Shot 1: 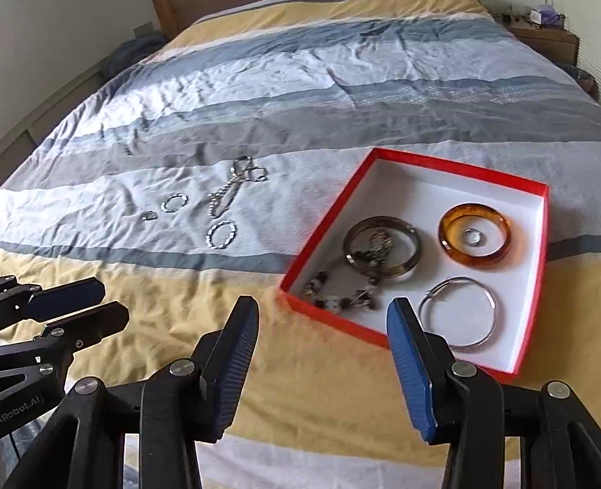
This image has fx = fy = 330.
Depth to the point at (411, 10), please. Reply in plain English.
103.0 centimeters from the camera.
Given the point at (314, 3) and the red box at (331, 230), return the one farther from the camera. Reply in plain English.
The point at (314, 3) sits farther back.
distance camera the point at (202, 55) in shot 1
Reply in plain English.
It's about 113.0 centimeters away.
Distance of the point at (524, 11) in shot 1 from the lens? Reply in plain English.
Looks like 120.3 centimeters.
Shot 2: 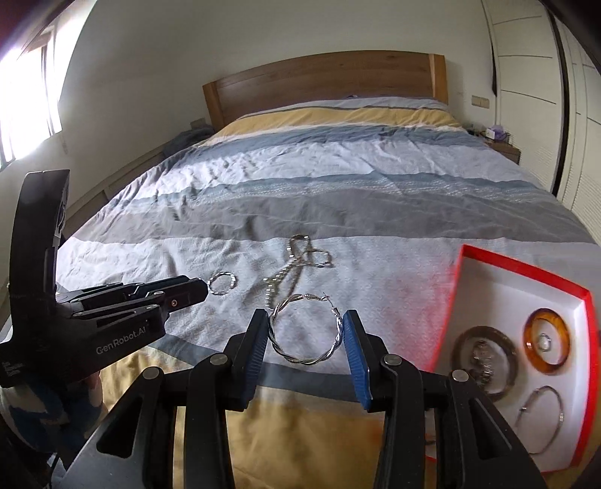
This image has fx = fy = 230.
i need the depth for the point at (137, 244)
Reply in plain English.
It's 41.1 centimeters away.
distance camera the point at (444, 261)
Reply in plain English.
24.0 centimeters, roughly.
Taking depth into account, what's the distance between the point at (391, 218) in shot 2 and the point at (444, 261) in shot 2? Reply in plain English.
It's about 11.1 centimeters.
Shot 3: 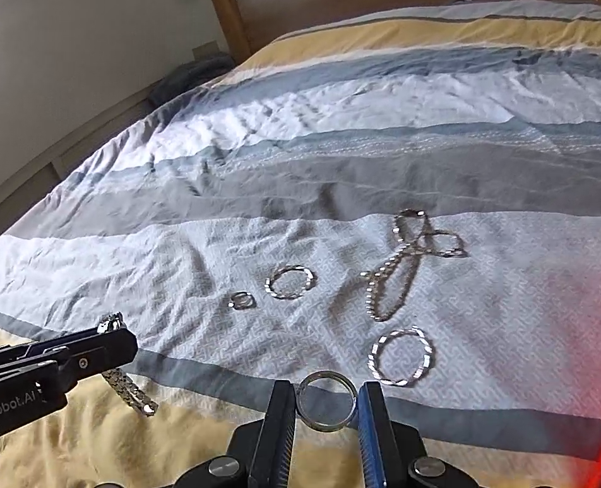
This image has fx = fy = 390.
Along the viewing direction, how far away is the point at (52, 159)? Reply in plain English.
145.6 centimeters.
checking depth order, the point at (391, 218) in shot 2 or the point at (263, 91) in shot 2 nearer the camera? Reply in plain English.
The point at (391, 218) in shot 2.
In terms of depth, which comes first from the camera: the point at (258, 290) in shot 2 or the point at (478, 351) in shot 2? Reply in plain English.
The point at (478, 351) in shot 2 is the nearer one.
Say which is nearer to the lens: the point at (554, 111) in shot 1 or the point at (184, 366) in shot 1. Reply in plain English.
Looks like the point at (184, 366) in shot 1.
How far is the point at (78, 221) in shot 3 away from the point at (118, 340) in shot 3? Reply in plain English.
That's roughly 57.8 centimeters.
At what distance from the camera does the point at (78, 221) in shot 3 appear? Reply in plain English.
64.7 centimeters.
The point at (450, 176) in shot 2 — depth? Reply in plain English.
43.3 centimeters from the camera.
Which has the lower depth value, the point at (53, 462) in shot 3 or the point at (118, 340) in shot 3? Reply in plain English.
The point at (118, 340) in shot 3 is nearer.
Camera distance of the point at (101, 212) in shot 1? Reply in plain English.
The camera is 48.8 centimeters from the point at (101, 212) in shot 1.
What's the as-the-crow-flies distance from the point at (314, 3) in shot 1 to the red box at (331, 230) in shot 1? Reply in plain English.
About 132.0 centimeters, straight-line.
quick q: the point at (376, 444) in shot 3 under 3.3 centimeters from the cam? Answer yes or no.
No
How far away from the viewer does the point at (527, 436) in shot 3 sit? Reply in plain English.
It's roughly 15.4 centimeters from the lens.
